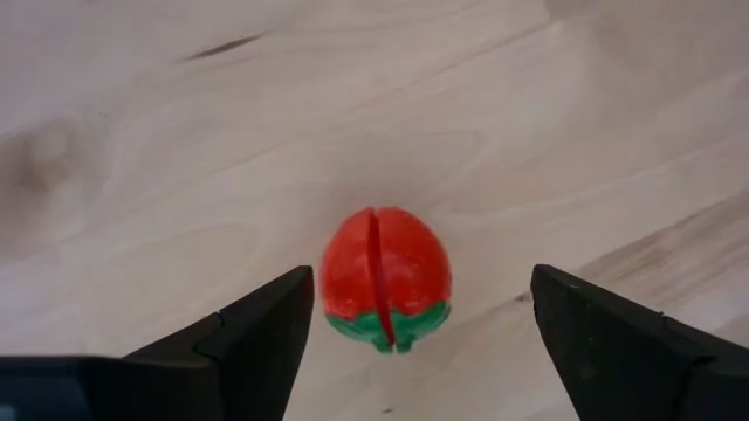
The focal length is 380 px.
> How wide is the red toy strawberry, so I know how far to open the claw?
A. 1.6 inches
B. 2.5 inches
C. 3.8 inches
A
